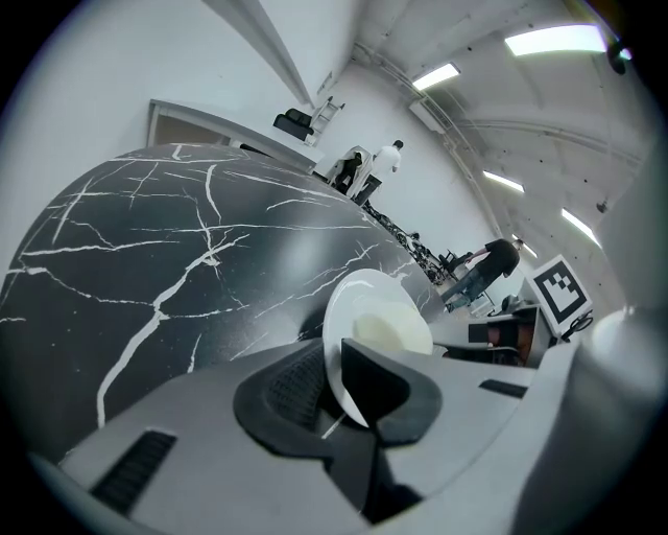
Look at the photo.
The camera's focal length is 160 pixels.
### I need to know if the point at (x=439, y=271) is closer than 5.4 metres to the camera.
yes

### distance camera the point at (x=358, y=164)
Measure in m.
2.19 metres

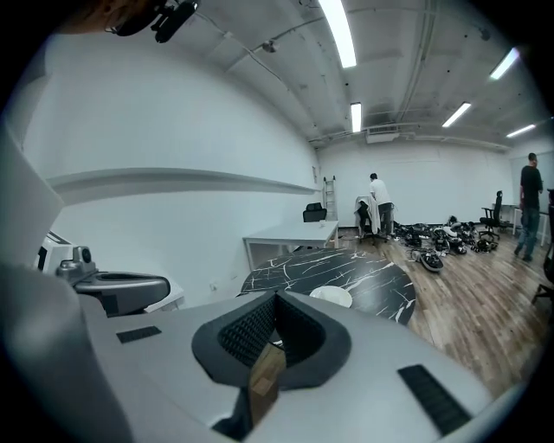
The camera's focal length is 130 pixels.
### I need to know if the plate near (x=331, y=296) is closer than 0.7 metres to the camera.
yes

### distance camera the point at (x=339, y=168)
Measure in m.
4.10 metres

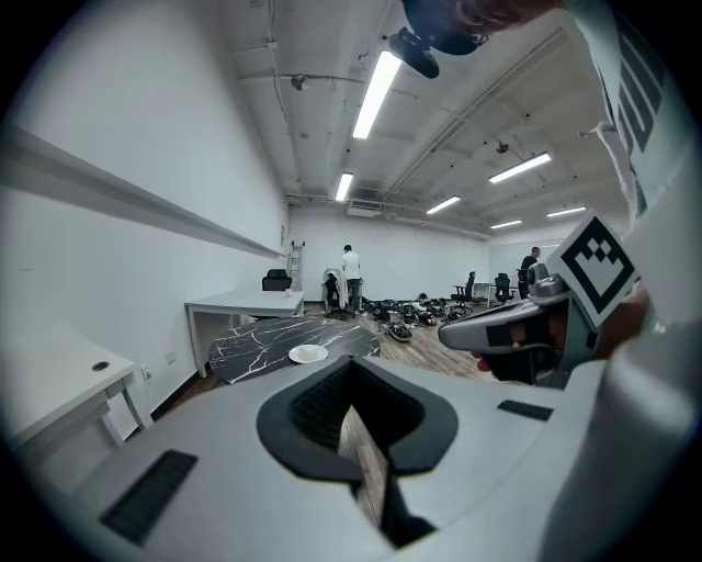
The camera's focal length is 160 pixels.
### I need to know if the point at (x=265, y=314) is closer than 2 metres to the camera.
yes

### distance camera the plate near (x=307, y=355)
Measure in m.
0.59 metres

